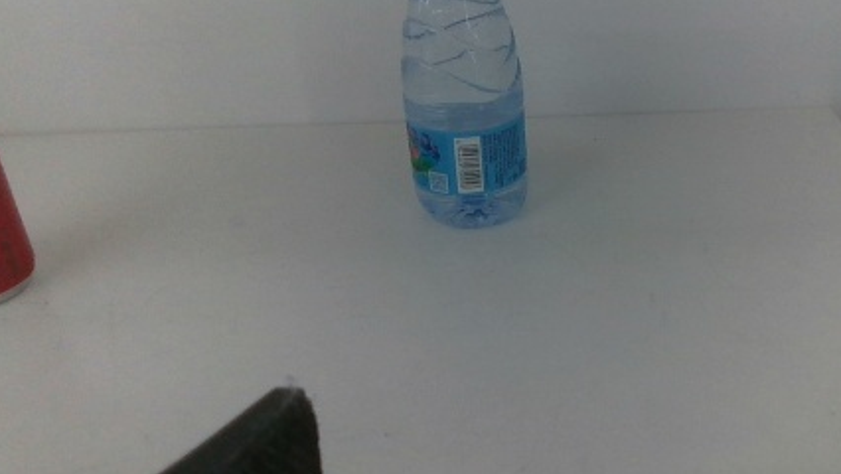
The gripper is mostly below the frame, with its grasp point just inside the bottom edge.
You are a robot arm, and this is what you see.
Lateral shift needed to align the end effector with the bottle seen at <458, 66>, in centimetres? 5.2 cm left
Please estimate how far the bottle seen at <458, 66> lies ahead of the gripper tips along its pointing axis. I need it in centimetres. 36.0 cm
